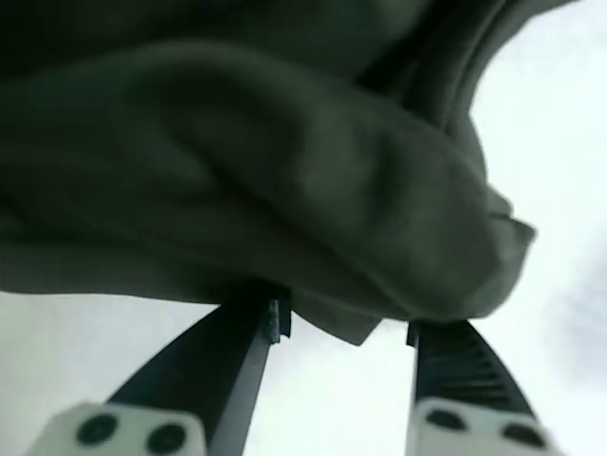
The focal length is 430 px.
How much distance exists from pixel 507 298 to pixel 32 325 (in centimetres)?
13.6

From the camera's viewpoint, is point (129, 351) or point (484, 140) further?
point (129, 351)

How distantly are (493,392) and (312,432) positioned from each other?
2.95 inches

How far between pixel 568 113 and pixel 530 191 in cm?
1.9

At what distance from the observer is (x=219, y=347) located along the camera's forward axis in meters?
0.10

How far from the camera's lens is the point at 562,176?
9.9 cm

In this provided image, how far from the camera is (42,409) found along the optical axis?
0.14 metres

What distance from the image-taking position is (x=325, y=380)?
0.13m

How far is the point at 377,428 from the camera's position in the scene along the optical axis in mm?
139

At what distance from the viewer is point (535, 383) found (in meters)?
0.13

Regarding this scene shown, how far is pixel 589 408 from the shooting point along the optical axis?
0.432ft

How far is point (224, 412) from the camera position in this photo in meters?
0.08

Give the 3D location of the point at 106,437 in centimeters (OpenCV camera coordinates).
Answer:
(-3.4, 3.4, 6.9)

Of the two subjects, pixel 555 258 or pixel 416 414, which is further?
pixel 555 258

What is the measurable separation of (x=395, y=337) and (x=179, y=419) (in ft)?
0.22

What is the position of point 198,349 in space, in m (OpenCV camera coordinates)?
(-0.027, 0.028, 0.099)

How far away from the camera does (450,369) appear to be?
92mm

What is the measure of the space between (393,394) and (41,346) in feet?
0.35

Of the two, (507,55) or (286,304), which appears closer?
(507,55)

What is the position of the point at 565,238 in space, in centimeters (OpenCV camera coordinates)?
(6.2, 0.3, 10.6)
